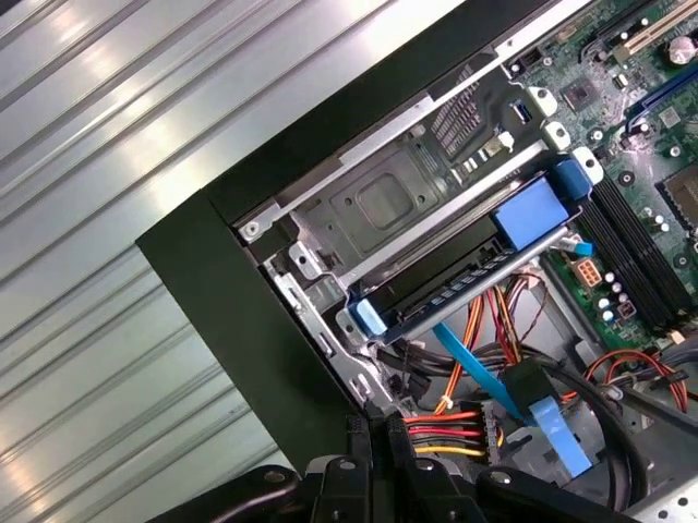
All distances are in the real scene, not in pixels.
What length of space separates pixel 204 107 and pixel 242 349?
0.24 m

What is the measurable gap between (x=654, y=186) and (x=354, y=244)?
0.23m

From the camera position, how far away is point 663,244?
32.2cm

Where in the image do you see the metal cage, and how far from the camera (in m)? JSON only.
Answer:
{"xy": [382, 201], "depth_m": 0.341}

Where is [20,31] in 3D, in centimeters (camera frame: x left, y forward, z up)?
(26.2, 34.0, 18.8)

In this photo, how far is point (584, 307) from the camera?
32.7 centimetres

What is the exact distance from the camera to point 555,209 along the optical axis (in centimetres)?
18.5

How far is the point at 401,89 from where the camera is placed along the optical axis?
0.555 ft

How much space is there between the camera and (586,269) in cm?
31.3

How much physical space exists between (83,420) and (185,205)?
287 mm

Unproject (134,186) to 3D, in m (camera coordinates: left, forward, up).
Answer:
(0.175, 0.350, 0.066)

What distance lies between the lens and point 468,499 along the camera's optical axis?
0.292ft

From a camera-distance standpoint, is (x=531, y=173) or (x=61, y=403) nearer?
(x=531, y=173)

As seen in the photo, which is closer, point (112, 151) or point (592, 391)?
point (592, 391)

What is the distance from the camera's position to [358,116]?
170mm

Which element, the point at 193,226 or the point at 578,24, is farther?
the point at 578,24

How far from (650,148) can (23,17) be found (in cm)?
49.6

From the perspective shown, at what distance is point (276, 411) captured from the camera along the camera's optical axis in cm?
17.6
